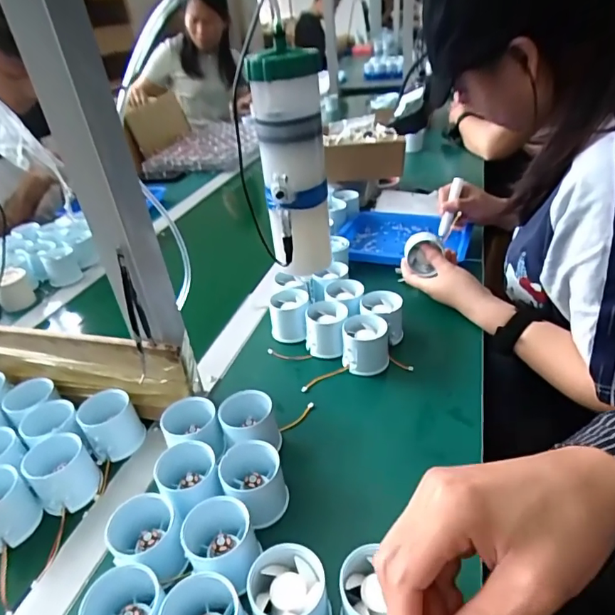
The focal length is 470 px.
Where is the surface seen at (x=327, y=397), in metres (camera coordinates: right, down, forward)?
(0.023, 0.100, 0.521)

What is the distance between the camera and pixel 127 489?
1.450ft

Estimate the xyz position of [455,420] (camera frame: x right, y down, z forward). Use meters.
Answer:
(0.152, 0.116, 0.481)

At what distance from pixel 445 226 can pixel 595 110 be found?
30.6cm

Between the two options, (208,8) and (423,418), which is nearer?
(423,418)

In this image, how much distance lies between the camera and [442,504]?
0.766 feet

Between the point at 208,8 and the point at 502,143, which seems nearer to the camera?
the point at 502,143

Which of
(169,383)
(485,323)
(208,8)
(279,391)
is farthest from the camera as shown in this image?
(208,8)

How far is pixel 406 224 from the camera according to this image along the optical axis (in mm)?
878

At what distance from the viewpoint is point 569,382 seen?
528mm

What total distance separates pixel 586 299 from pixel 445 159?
1.014 metres

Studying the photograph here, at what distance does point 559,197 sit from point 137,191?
430 mm

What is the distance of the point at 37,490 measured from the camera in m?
0.422

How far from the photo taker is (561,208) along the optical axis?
49.3 cm

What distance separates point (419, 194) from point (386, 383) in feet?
1.809

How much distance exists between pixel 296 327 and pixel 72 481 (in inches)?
11.77

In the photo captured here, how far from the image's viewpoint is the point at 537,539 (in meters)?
0.222

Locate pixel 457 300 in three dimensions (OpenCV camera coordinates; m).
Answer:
(0.197, -0.009, 0.614)

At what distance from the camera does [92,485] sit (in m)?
0.442

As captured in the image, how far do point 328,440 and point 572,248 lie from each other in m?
0.318

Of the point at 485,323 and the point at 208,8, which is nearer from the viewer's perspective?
the point at 485,323

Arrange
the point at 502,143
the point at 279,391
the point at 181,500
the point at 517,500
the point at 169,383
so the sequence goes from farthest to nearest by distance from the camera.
the point at 502,143 → the point at 279,391 → the point at 169,383 → the point at 181,500 → the point at 517,500

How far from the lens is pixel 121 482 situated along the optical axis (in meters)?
0.455
